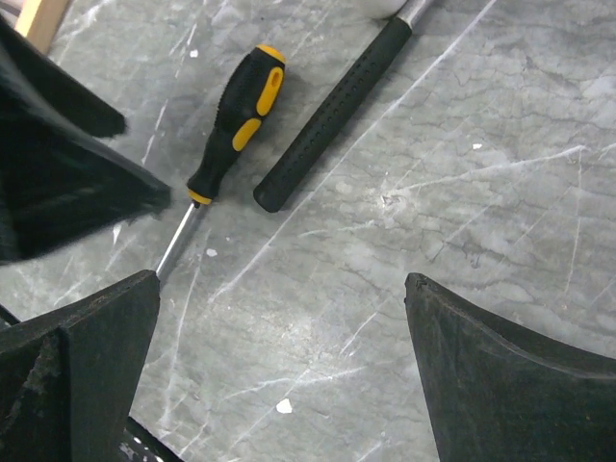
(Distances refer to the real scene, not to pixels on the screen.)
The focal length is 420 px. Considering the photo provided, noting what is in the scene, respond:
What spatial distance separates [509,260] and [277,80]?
6.28 inches

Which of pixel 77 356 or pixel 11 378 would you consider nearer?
pixel 11 378

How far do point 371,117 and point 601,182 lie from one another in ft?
0.385

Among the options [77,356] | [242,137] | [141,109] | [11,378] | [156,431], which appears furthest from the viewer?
[141,109]

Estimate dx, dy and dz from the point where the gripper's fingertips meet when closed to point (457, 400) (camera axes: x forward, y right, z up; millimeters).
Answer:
(-49, 46, -23)

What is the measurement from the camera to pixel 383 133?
237mm

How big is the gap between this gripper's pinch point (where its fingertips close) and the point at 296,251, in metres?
0.103

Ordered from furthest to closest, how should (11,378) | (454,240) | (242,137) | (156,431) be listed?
(156,431)
(242,137)
(454,240)
(11,378)

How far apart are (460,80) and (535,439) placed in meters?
0.197

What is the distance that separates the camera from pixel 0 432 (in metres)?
0.069

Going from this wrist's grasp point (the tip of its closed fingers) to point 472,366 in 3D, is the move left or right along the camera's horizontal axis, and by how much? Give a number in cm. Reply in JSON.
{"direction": "right", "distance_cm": 4.6}

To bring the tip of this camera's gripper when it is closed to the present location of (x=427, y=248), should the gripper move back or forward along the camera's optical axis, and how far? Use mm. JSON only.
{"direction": "forward", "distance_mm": 74}

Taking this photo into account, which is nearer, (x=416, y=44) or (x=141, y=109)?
(x=416, y=44)

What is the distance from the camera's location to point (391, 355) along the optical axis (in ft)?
0.743

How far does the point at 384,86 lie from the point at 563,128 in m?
0.093

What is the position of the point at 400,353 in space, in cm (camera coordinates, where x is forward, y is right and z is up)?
(22.5, 4.9, -6.6)

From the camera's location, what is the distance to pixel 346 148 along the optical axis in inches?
9.63

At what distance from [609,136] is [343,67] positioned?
0.141 meters

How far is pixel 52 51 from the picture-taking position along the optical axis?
355mm

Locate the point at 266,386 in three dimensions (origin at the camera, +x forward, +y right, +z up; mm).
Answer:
(254, -26, -95)

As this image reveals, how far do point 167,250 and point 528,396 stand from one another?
0.838ft

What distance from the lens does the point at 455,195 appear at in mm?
220

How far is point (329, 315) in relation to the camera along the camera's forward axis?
241 millimetres

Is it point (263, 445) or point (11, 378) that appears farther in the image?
point (263, 445)

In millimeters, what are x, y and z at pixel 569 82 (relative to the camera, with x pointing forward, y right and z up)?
(203, 126, 72)

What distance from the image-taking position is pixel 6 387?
70 millimetres

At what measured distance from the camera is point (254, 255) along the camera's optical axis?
0.863ft
